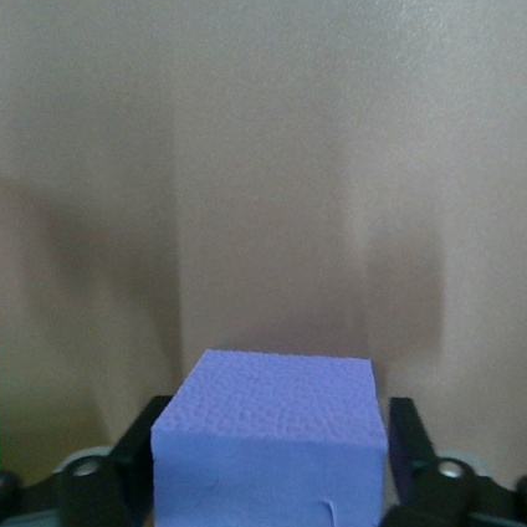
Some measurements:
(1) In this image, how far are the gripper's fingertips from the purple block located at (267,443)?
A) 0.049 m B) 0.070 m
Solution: A
